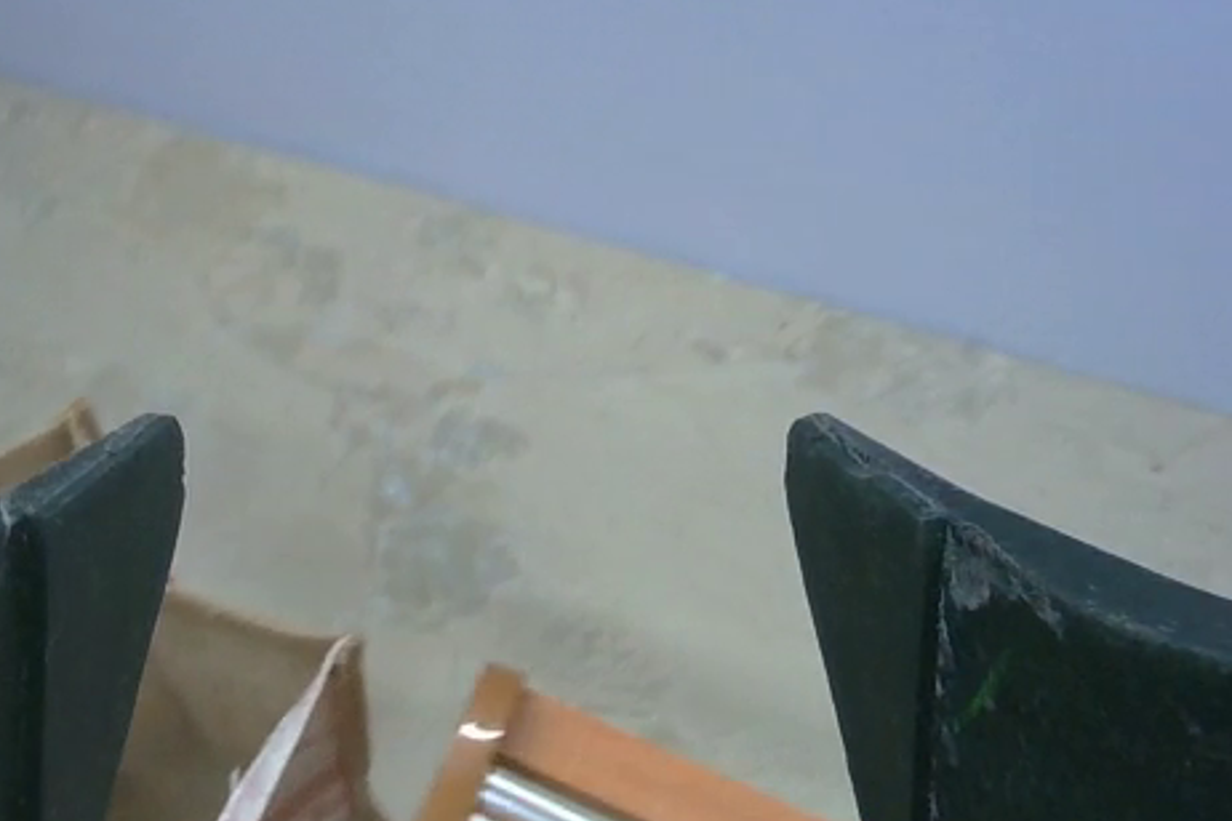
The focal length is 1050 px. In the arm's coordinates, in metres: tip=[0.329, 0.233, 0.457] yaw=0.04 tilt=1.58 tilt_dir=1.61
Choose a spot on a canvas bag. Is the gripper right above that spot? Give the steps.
Canvas bag: at (241, 811)
Spot straight below the gripper: (448, 745)
Error right in the image ≈ -0.056 m
Error up in the image ≈ -0.003 m
Image right, in the arm's axes = (cos(yaw), sin(yaw)) = (cos(0.04), sin(0.04)) = (0.999, 0.040)
Image up, in the arm's axes = (-sin(yaw), cos(yaw)) = (-0.040, 0.999)
Move = error right × image right + error up × image up = -0.056 × (0.999, 0.040) + (-0.003) × (-0.040, 0.999) = (-0.056, -0.005) m
Target = tip + move = (0.329, 0.233) + (-0.056, -0.005) = (0.273, 0.228) m
Length of the move = √((-0.056)² + (-0.005)²) = 0.056 m
Lined up (within 0.02 m)? 0.056 ≥ 0.02, so no
